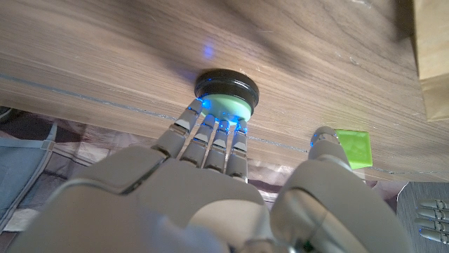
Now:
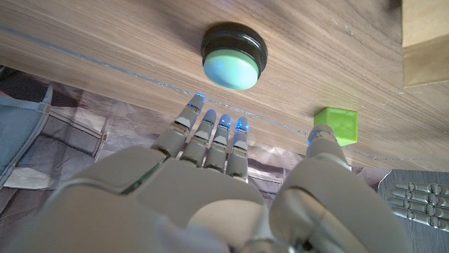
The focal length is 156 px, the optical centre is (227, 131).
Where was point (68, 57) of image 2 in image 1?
[70, 98]
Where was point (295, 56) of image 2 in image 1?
[297, 86]
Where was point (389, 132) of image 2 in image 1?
[405, 149]
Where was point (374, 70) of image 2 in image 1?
[384, 95]
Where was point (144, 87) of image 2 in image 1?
[145, 119]
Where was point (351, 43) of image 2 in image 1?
[357, 72]
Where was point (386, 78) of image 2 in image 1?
[398, 101]
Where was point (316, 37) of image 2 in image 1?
[319, 69]
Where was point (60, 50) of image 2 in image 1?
[62, 93]
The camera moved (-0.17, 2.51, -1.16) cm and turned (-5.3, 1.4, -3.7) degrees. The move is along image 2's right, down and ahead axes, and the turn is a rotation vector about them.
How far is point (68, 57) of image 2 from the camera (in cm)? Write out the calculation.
Match in image 1: (70, 98)
Lens distortion: small, but non-square pixels can throw off triangulation
Depth by eye ≈ 30.9 cm
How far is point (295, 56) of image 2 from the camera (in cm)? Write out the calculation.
Match in image 1: (297, 86)
Lens distortion: small, but non-square pixels can throw off triangulation
Depth by eye ≈ 19.1 cm
